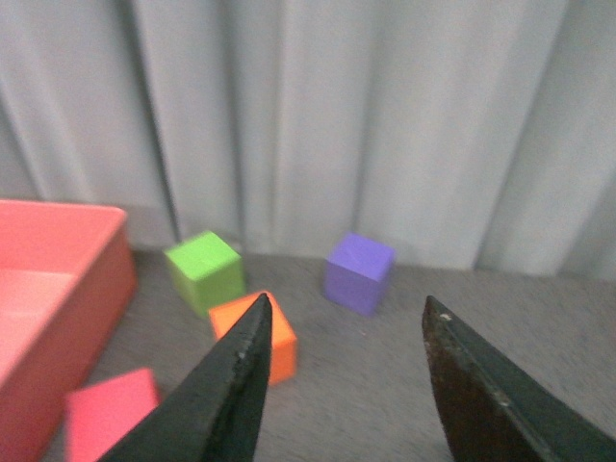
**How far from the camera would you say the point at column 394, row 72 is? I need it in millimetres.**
381 millimetres.

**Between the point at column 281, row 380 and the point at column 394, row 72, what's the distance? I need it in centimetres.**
32.3 centimetres.

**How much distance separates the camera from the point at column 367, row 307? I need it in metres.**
0.427 metres.

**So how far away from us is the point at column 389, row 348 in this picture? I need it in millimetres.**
407 millimetres.

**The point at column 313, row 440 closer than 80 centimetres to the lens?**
Yes.

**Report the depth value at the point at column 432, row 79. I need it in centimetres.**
37.3 centimetres.

